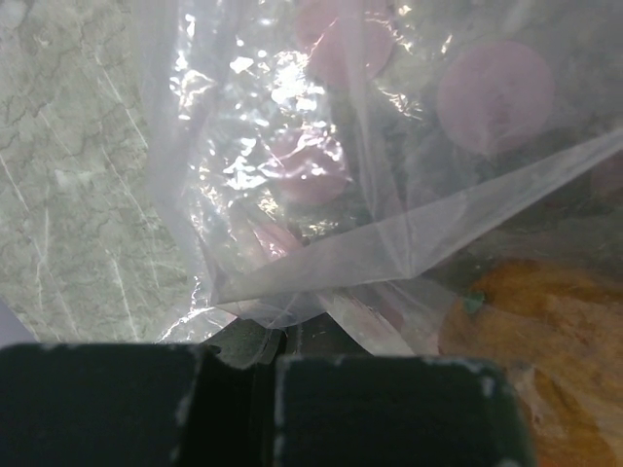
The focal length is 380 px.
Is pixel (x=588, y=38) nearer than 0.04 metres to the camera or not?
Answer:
no
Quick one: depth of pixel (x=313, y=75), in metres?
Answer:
Depth: 0.108 metres.
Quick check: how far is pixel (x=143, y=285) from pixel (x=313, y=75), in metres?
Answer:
The distance is about 0.138 metres.
